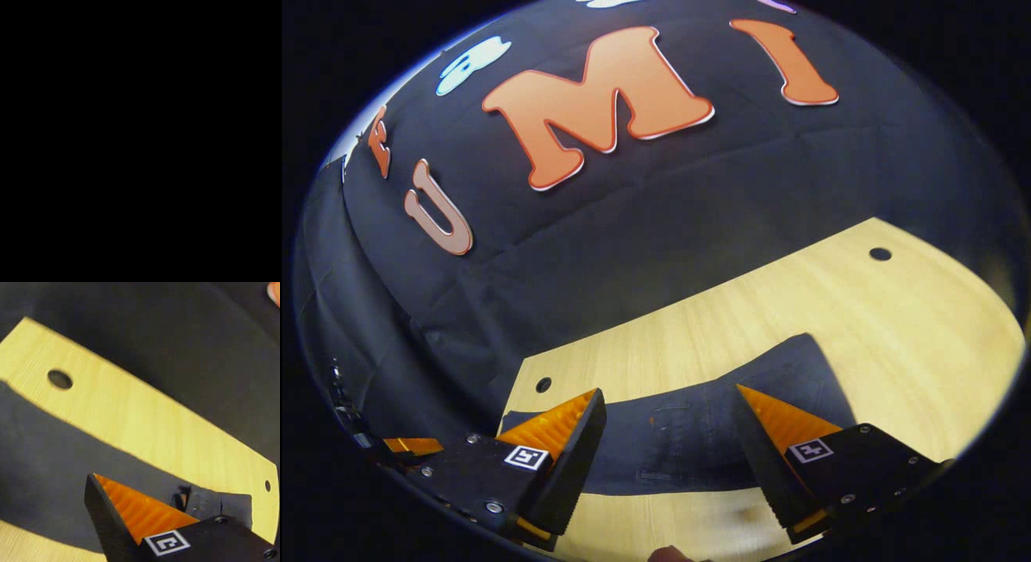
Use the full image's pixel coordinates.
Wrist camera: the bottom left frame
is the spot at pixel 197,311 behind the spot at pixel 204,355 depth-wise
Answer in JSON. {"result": false}
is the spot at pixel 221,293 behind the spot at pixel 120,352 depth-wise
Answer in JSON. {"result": false}
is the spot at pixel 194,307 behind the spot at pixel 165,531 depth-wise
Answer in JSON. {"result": true}
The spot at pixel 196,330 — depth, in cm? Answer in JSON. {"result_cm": 53.6}
